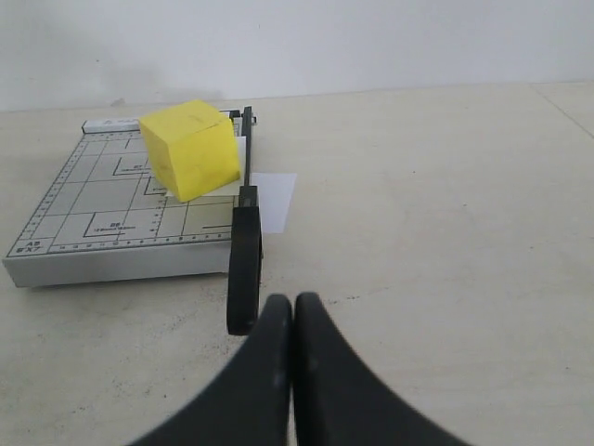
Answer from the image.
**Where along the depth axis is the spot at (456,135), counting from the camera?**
540 millimeters

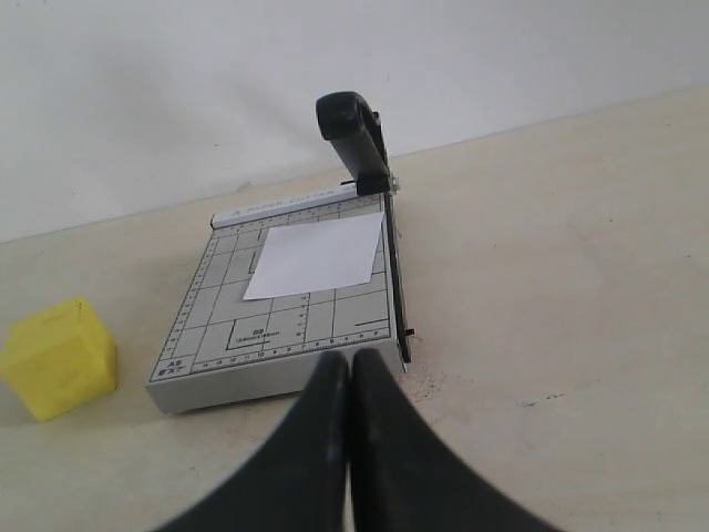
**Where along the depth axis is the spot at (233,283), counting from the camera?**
456 millimeters

